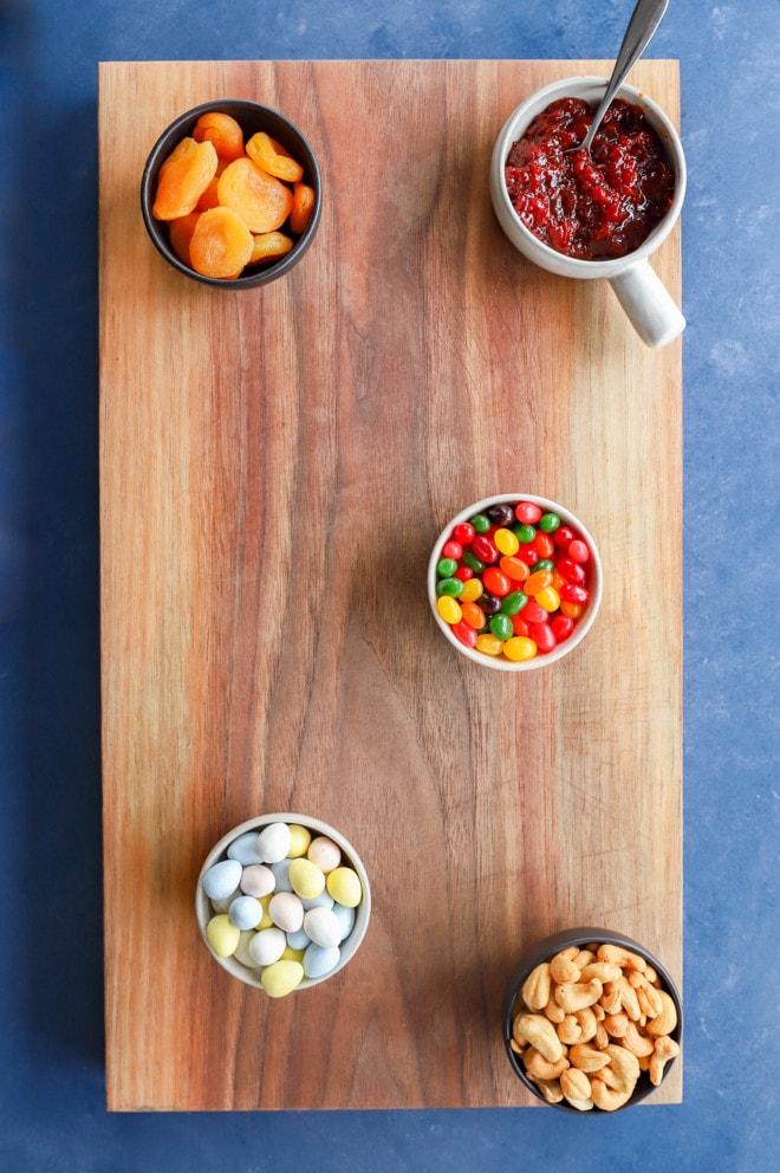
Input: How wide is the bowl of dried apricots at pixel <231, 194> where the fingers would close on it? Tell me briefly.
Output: About 3.8 inches.
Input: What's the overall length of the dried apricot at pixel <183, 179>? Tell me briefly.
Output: Around 1.8 inches, longest side.
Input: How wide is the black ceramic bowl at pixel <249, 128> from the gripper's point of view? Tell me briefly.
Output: Roughly 3.8 inches.
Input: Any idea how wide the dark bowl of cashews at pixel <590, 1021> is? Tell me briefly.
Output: Approximately 3.8 inches.
